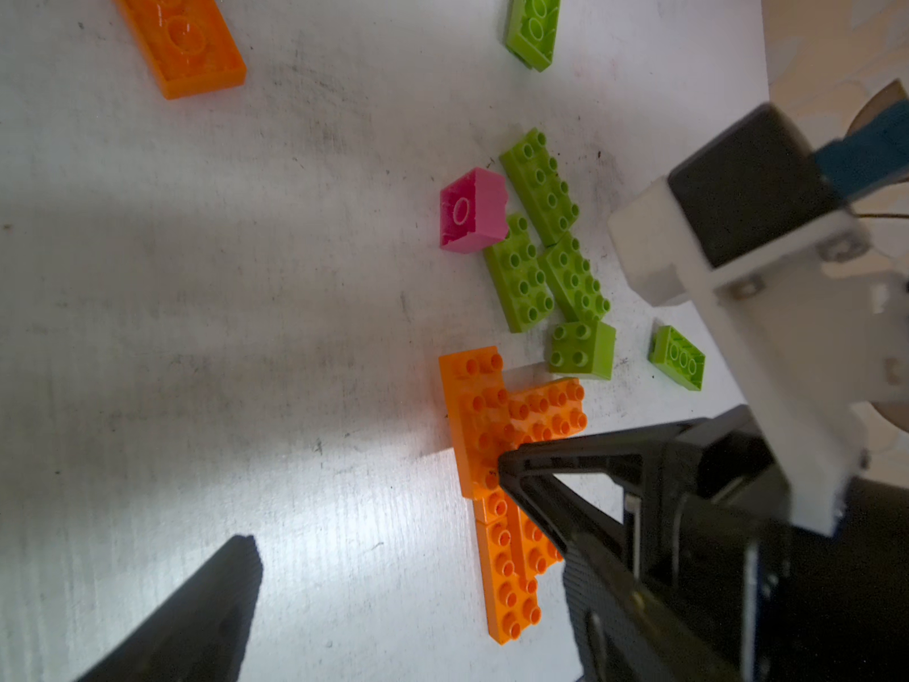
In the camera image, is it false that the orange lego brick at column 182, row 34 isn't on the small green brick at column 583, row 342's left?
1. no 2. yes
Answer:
2
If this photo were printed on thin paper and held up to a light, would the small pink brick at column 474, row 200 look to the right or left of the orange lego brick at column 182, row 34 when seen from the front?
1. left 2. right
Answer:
2
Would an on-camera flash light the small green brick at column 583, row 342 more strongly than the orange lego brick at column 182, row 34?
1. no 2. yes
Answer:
1
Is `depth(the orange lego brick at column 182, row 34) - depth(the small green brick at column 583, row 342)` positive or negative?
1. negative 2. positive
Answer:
1
